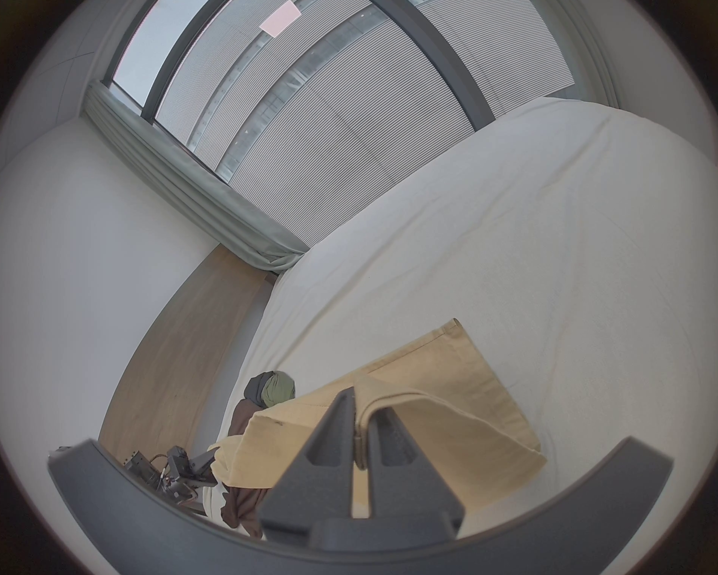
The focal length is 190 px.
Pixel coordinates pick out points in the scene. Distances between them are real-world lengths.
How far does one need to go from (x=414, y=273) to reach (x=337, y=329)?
0.240 metres

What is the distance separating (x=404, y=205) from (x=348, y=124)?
2.060 feet

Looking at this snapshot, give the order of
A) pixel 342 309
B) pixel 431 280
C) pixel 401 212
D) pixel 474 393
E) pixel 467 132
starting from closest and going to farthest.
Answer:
pixel 474 393, pixel 431 280, pixel 342 309, pixel 401 212, pixel 467 132

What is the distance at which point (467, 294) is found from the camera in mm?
307

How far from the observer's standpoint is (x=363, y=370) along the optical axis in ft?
1.175

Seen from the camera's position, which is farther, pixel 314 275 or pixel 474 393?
pixel 314 275

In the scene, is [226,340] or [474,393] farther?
[226,340]

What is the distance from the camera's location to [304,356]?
21.02 inches

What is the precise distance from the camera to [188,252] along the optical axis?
36.83 inches

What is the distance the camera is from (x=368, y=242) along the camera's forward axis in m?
0.693

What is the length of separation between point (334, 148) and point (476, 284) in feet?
3.436

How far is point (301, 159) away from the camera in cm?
97.1

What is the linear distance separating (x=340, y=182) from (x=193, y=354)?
1.207 metres

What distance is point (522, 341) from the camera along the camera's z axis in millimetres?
205

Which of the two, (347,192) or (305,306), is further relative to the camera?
(347,192)

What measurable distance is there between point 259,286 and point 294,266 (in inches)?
10.74

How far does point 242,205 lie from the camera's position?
3.314 feet

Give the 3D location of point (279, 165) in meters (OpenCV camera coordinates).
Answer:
(-0.464, -0.716, 0.982)

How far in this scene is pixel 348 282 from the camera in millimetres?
606

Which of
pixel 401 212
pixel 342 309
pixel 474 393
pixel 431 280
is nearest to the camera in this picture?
pixel 474 393

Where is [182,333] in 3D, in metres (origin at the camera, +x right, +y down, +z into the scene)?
(-0.856, 0.224, 0.733)

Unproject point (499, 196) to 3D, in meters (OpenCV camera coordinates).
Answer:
(0.333, -0.216, 0.375)

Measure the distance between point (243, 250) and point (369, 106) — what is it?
110.7 cm
